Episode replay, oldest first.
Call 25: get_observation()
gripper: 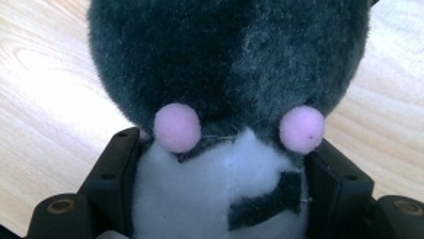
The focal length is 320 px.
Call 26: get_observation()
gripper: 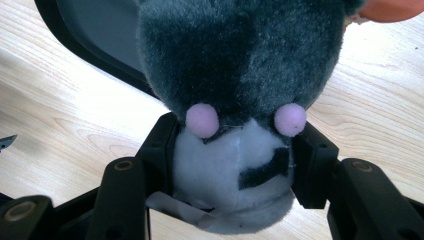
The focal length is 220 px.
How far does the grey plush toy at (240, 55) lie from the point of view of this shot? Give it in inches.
2.2
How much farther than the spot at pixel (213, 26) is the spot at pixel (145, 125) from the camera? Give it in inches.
8.0
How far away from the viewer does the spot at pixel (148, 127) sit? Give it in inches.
10.1
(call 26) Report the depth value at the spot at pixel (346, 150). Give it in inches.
9.6
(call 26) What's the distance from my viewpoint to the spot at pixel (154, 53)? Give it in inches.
2.5
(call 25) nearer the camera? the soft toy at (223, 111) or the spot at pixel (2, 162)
soft toy at (223, 111)
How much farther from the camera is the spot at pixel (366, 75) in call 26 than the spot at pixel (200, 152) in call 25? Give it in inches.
6.3
